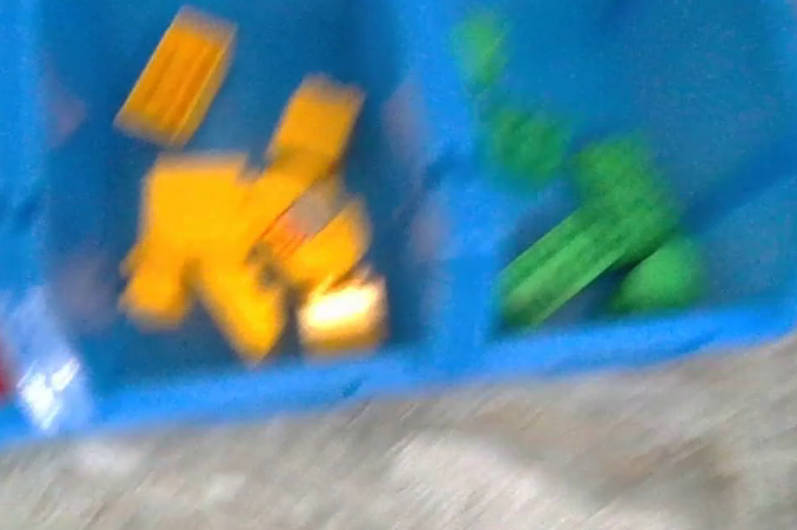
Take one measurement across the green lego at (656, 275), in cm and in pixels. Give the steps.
Real size ≈ 3.8 cm
Opposite edges: (625, 281), (703, 268)
Size in pixels = √((703 - 625)² + (281 - 268)²) = 79 px
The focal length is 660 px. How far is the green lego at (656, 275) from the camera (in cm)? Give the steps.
Distance = focal length · real size / size in pixels = 660 · 3.8 / 79 = 31.7 cm
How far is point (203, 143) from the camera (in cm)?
34.9
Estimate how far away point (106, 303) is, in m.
0.287
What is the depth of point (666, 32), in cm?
32.9
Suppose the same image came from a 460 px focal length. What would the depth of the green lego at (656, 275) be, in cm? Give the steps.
Distance = focal length · real size / size in pixels = 460 · 3.8 / 79 = 22.1 cm
